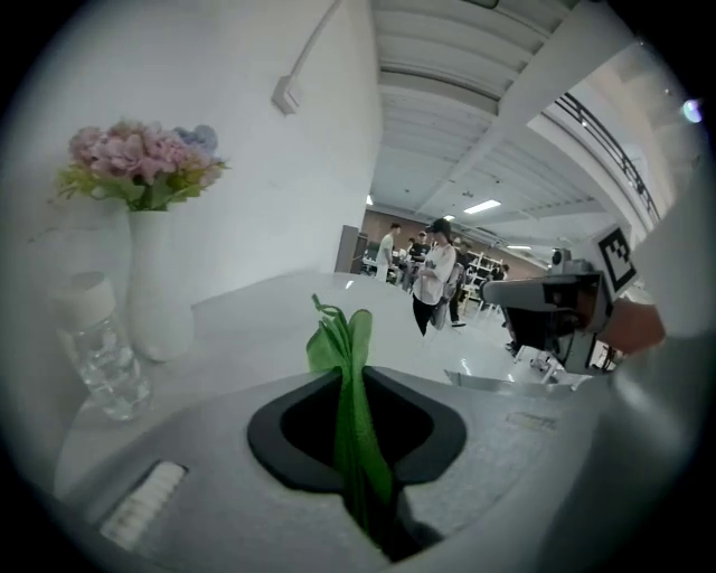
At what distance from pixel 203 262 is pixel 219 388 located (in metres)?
0.28

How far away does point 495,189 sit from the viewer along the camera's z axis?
7.520 ft

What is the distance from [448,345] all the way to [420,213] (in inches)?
134.64

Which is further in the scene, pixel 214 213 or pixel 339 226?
pixel 339 226

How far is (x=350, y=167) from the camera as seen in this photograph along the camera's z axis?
42.96 inches

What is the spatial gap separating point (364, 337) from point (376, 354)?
0.768 feet

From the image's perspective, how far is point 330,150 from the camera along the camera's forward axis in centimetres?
71.3

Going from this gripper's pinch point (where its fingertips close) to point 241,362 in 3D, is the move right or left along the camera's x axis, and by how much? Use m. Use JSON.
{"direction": "left", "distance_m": 0.176}

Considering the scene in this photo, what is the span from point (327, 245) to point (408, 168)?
2889mm

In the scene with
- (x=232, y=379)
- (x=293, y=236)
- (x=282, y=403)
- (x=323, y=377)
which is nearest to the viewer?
(x=282, y=403)

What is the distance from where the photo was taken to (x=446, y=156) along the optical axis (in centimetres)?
203.5

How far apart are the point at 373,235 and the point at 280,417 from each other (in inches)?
172.29

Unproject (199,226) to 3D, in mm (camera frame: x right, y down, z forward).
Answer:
(-315, -119, 266)

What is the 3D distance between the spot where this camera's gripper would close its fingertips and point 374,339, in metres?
0.28

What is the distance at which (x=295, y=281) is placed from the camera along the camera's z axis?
608 mm

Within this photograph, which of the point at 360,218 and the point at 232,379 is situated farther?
the point at 360,218

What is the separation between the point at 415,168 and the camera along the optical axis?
2.74 meters

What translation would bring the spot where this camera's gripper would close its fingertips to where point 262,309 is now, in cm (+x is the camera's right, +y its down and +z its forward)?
(-22.2, 0.6, 25.8)

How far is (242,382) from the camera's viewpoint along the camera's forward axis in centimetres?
18.3

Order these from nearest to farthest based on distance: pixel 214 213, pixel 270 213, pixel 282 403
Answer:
pixel 282 403 → pixel 214 213 → pixel 270 213

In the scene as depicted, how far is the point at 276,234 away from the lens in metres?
0.55

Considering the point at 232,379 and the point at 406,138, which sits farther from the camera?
the point at 406,138

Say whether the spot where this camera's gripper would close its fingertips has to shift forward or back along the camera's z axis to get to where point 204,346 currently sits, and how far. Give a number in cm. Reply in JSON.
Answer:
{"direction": "forward", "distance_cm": 10.0}

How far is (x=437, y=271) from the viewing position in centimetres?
157.1

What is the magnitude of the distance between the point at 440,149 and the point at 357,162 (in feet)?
5.74

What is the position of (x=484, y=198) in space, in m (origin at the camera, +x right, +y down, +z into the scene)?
(2.742, -1.787, 2.765)

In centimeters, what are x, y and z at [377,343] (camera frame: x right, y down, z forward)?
(5.4, 13.0, 36.0)
